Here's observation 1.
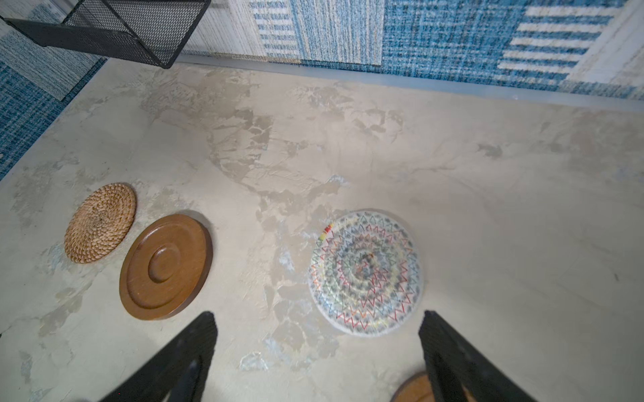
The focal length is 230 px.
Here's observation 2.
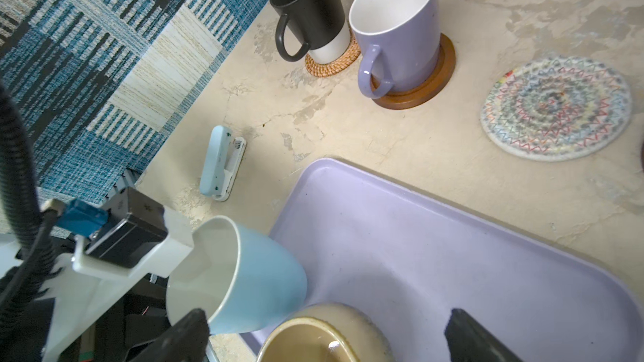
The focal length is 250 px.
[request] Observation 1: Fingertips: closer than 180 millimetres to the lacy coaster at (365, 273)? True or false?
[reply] true
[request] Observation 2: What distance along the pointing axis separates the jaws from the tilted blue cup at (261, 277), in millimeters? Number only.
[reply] 81
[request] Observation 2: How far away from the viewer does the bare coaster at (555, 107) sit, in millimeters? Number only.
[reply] 226
